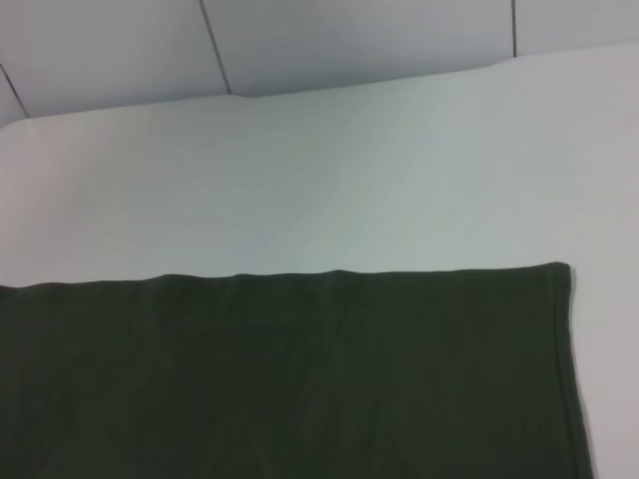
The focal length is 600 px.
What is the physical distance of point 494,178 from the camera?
55.2cm

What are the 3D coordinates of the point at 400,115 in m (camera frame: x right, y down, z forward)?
(0.087, -0.148, 0.704)

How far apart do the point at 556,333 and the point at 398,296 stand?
4.38 inches

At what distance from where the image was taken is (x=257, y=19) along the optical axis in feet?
2.670

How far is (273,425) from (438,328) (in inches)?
5.03

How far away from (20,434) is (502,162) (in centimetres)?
45.6

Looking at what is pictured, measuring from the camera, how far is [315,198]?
23.26 inches

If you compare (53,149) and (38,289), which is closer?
(38,289)

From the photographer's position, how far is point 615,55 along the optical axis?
2.331ft

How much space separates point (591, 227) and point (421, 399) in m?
0.207

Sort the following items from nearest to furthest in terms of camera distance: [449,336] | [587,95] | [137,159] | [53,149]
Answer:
[449,336] < [587,95] < [137,159] < [53,149]

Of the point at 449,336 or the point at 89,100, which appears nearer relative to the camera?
the point at 449,336

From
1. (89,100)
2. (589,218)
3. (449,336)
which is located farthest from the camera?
(89,100)

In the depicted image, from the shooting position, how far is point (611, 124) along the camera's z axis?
0.587m

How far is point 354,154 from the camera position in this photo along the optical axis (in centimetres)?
64.8

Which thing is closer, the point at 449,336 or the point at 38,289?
the point at 449,336

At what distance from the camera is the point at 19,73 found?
0.944 metres

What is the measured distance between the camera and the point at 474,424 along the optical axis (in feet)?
1.137

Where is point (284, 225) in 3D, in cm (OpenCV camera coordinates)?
(-3.9, -1.6, 56.2)

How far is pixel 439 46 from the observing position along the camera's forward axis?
78.4 centimetres

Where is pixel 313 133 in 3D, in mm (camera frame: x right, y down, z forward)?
(-15, -129, 713)

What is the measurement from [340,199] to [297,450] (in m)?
0.278

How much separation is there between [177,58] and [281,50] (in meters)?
0.157
